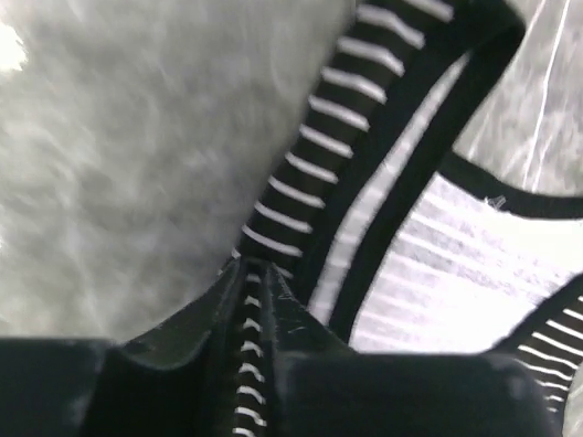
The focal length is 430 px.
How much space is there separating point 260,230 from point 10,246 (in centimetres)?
7.7

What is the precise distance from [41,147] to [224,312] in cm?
7.2

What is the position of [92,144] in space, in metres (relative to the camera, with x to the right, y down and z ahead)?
(-0.058, -0.022, 0.122)

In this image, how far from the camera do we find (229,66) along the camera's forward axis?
0.431 feet

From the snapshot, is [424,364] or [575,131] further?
[575,131]

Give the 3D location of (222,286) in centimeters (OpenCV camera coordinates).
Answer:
(-1.8, 1.8, 11.4)

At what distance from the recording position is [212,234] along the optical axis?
0.484 feet

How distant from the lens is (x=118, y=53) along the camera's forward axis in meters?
0.12

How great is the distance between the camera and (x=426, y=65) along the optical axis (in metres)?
0.15

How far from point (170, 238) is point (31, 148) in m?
0.05

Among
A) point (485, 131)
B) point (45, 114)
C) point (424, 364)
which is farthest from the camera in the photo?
point (485, 131)

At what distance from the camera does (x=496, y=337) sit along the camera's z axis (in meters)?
0.23

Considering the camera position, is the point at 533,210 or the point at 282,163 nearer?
the point at 282,163

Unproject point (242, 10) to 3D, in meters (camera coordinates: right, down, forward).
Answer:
(-0.015, -0.062, 0.128)

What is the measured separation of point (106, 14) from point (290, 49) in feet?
0.18

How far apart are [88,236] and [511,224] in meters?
0.18

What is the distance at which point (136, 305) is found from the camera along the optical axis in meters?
0.14

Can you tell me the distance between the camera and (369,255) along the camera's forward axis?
0.17 m

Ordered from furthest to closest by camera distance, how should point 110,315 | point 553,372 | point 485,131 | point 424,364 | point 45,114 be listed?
1. point 553,372
2. point 485,131
3. point 110,315
4. point 45,114
5. point 424,364

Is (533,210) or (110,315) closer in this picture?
(110,315)

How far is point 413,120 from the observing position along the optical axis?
15.9 centimetres

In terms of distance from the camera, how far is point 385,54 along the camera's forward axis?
14.3 centimetres

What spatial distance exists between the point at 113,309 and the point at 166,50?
8.5cm
